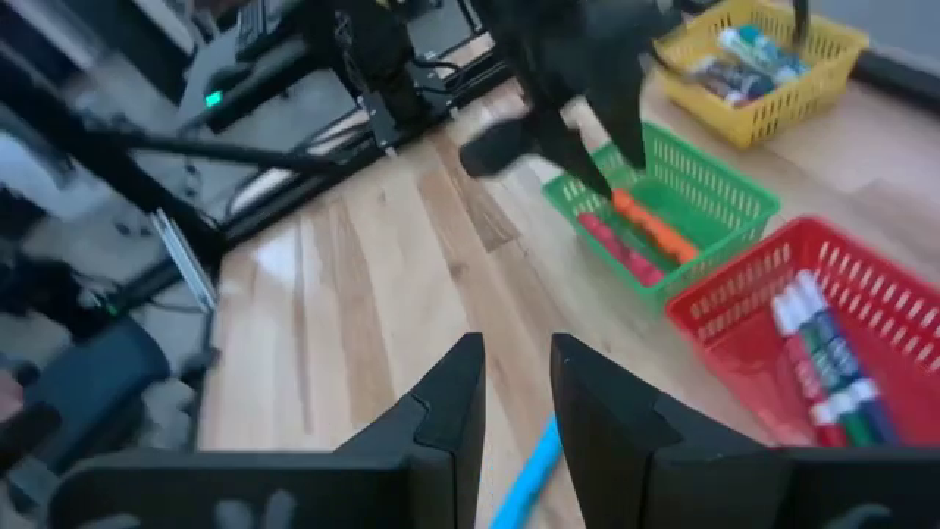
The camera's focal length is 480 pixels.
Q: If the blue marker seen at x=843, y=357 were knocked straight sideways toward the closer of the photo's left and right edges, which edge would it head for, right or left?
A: Right.
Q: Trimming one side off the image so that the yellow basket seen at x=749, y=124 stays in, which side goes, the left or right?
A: Left.
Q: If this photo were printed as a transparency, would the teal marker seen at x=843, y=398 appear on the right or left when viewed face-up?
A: Right.
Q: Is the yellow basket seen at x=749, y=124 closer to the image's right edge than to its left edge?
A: Yes.
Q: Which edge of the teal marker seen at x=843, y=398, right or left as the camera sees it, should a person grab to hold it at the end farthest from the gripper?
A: Right.
